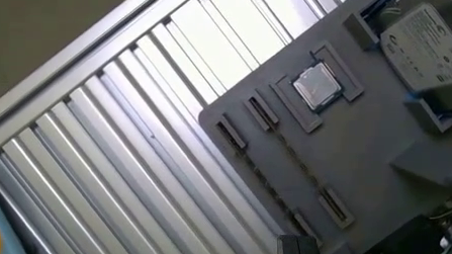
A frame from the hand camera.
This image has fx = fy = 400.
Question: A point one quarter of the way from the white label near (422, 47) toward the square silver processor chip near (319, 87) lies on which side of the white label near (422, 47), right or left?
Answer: Left

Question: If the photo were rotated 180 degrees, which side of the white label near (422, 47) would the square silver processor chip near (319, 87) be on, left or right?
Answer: Right

